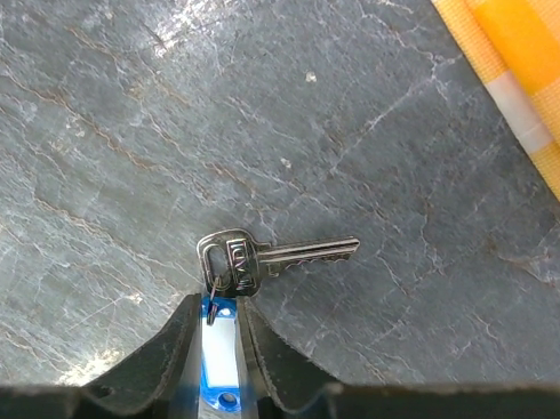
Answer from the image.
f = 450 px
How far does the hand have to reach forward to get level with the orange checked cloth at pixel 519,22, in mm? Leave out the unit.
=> 30
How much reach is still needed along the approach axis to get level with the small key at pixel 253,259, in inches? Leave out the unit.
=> 0.5
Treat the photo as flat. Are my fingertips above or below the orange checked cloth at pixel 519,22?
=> below
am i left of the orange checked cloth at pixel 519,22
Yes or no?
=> yes
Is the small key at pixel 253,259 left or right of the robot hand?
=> right
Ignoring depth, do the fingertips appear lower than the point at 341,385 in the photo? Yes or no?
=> no
